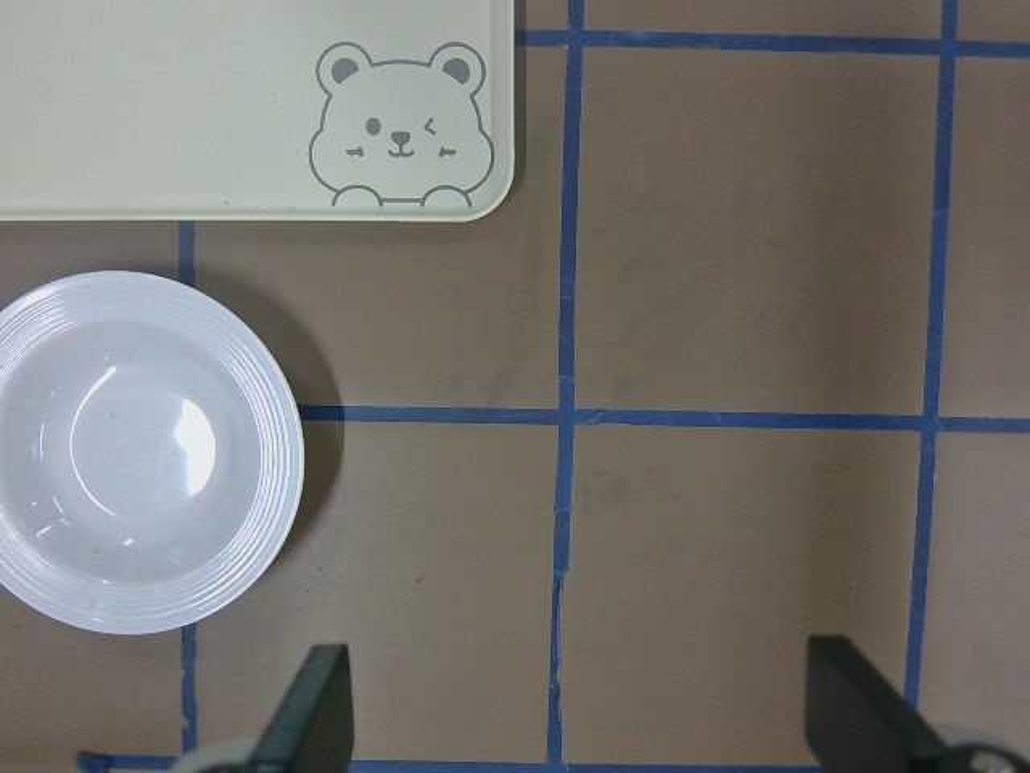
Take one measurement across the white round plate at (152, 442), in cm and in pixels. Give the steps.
True size ≈ 22.2 cm
Edges: (152, 276), (152, 632)
Apparent size = 632 - 276 = 356 px
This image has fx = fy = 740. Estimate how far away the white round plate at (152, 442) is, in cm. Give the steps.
Depth = focal length · true size / apparent size = 740 · 22.2 / 356 = 46.1 cm
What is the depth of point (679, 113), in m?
0.473
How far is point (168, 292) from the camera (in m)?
0.448
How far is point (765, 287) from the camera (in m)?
0.481
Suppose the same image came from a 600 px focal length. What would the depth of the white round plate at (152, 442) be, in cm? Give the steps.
Depth = focal length · true size / apparent size = 600 · 22.2 / 356 = 37.4 cm
